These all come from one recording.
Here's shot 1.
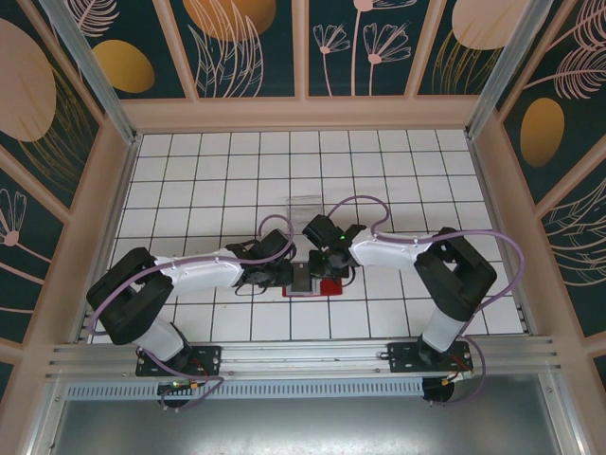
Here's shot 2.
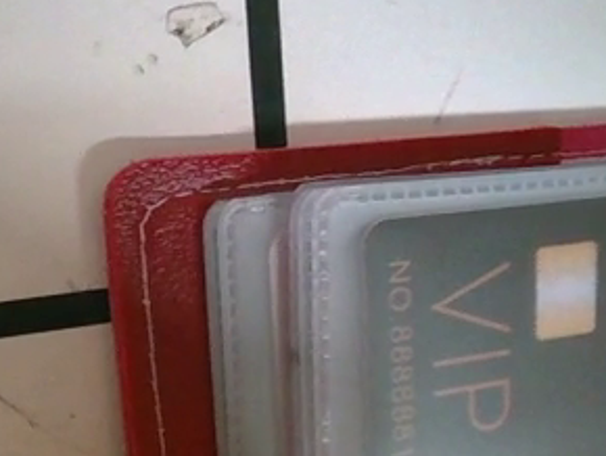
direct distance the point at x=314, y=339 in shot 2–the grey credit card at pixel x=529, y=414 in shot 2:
1.2 in
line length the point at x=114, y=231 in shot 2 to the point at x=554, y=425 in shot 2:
2.3 in
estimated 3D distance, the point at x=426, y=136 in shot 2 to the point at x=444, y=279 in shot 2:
0.7 in
